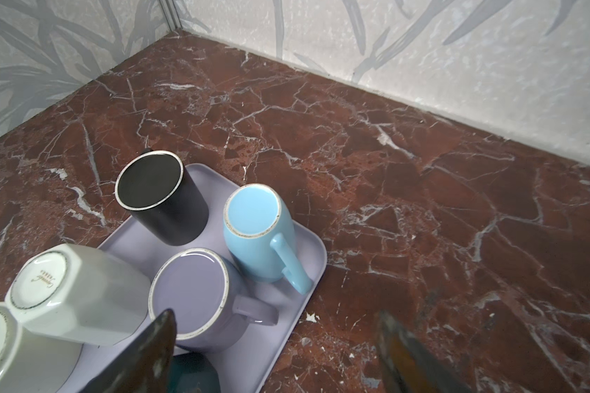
What lateral direction should the gripper take to approach the teal handle? Answer: right
How must the teal handle at (296, 275) translate in the camera frame (left/right, up/down, forward/back) to arrive where the light blue mug at (258, 229) is? Give it in centimetres. Use signs: + is right and down and forward. Answer: [-3.7, -4.8, -2.1]
